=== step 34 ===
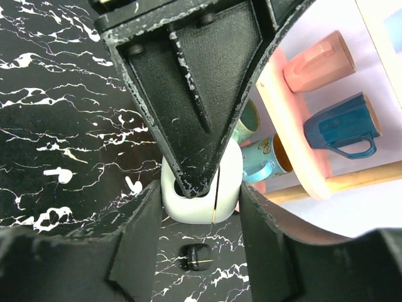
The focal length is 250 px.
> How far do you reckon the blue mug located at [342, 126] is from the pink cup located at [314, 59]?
12.4 centimetres
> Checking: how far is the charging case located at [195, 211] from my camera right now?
13.3 centimetres
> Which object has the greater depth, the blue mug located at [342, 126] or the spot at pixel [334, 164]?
the spot at pixel [334, 164]
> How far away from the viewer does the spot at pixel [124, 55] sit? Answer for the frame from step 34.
9.0 centimetres
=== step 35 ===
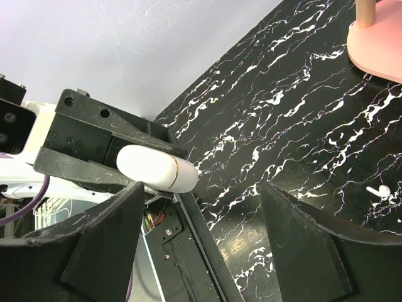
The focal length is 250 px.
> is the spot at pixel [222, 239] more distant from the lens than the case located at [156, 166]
yep
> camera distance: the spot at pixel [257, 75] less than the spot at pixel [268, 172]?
nope
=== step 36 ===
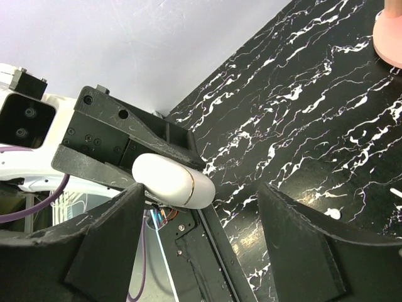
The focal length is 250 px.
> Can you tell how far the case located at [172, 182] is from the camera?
14.1 centimetres
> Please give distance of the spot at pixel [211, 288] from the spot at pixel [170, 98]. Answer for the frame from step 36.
54.1 centimetres
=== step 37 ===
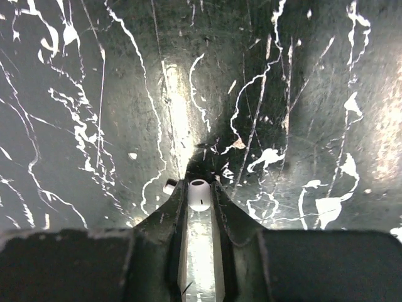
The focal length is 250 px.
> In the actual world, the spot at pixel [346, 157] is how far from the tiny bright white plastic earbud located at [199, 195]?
8.4 centimetres
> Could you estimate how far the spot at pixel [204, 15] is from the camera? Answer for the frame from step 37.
11.1 centimetres
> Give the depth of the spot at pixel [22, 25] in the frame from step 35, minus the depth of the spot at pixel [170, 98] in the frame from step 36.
-26.9 centimetres
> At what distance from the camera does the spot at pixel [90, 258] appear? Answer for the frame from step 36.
7.8 centimetres
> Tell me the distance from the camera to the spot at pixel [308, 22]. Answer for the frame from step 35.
58.7 centimetres
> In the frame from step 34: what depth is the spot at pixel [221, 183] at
13.0 centimetres
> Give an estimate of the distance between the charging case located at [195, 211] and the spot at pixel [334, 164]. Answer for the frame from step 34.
49.7 centimetres
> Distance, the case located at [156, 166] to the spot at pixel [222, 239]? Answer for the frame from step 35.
40.8 centimetres
